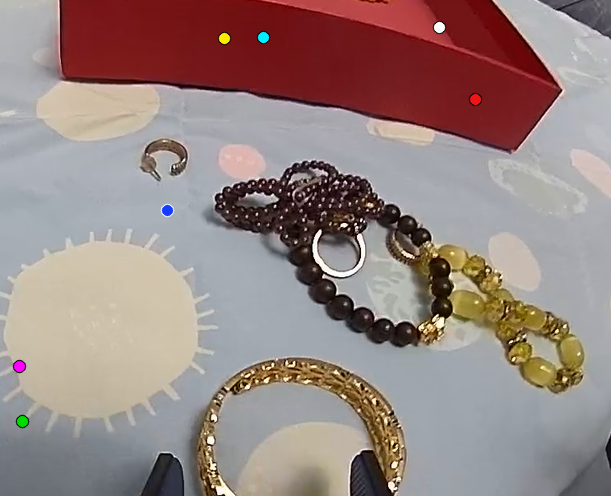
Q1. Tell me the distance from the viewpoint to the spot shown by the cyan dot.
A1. The camera is 203 mm from the spot shown by the cyan dot.

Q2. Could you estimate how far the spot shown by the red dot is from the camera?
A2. Its depth is about 238 mm.

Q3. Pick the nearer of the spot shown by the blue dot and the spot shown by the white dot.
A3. The spot shown by the blue dot is the nearer one.

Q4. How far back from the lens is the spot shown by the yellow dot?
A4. About 202 mm.

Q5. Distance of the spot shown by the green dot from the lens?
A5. Roughly 118 mm from the viewpoint.

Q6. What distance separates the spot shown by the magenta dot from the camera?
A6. It's roughly 127 mm from the lens.

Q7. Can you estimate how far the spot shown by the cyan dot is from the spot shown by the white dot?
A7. Roughly 205 mm in a straight line.

